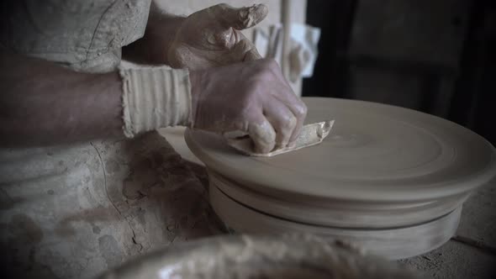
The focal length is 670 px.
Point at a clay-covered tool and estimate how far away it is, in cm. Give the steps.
Location: (300, 142)
Endpoints: (231, 146), (329, 131)
Size in pixels = sqrt((329 - 231)^2 + (146 - 131)^2) = 99 px
True size ≈ 12.0 cm
Depth = focal length * true size / size in pixels = 670 * 12.0 / 99 = 81.2 cm
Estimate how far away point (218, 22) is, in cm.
84.8
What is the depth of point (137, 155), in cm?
83.8
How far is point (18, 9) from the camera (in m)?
0.708
